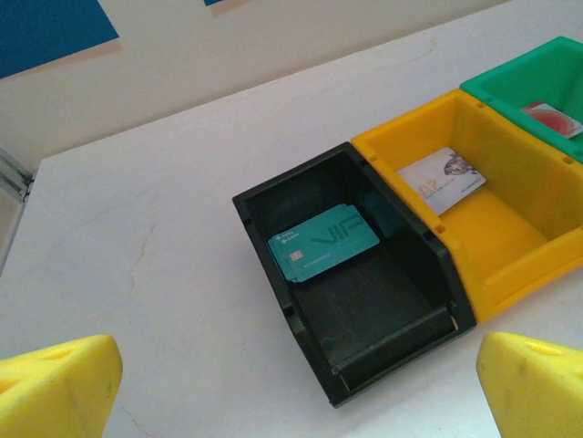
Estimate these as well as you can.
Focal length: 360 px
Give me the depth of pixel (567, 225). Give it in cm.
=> It's roughly 28.0 cm from the lens.
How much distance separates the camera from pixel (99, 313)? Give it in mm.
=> It's 373 mm away.
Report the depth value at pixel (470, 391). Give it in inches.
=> 10.1 in from the camera.
